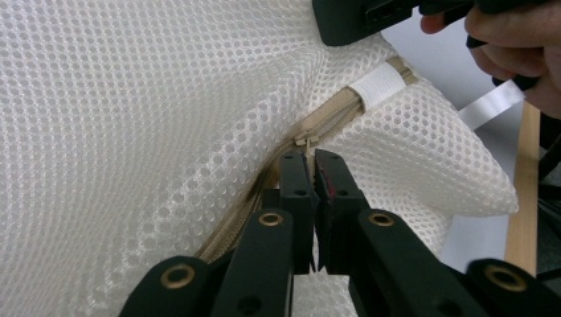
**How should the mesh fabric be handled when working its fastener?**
Hold the mesh steady near the end and pull gently along the track so the fabric doesn't snag.

**Which sits closer to the camera, the spot at (241, 144) or the spot at (21, 52), in this frame?**
the spot at (241, 144)

**Who's farther from the camera here, the spot at (465, 138) or the spot at (68, 141)?**
the spot at (465, 138)

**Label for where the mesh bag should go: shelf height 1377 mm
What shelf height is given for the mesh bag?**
The shelf height given for the mesh bag is 1377 mm.

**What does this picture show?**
A black gripper is reaching toward the tan zipper of a white mesh bag, while a person's hand holds another black device at the upper right.

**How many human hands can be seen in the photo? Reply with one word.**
One

